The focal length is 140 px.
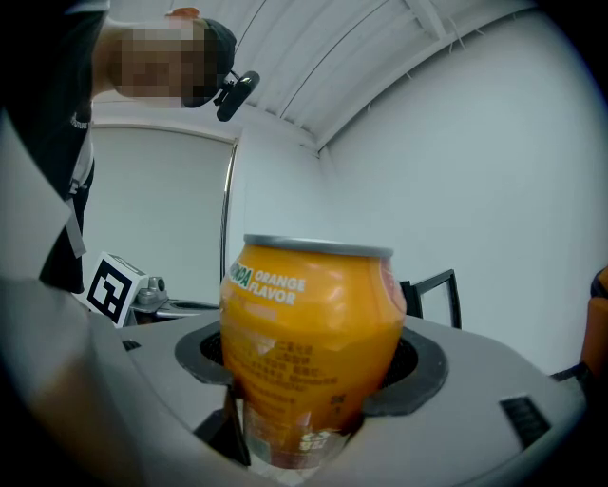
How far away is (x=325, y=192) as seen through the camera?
1.545 meters

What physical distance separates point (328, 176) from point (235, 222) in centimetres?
121.6

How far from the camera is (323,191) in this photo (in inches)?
60.04

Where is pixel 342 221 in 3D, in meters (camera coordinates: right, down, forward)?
(0.400, -0.220, 1.506)

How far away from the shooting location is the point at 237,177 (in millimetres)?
1014

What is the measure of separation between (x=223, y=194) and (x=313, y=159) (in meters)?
1.164

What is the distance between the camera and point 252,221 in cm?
97.0

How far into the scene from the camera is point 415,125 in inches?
31.67

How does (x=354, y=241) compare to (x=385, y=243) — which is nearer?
(x=385, y=243)

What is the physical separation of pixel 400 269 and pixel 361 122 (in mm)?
1539

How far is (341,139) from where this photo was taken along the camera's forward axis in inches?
58.28

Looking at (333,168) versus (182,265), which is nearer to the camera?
(182,265)

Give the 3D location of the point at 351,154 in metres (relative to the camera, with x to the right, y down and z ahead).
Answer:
(0.497, -0.946, 1.384)

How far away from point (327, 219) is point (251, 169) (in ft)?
2.753

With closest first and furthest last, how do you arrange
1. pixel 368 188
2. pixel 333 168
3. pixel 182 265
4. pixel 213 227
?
pixel 182 265 < pixel 213 227 < pixel 368 188 < pixel 333 168

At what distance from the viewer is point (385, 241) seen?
1.119m

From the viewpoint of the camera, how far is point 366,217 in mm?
1270

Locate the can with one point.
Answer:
(309, 333)
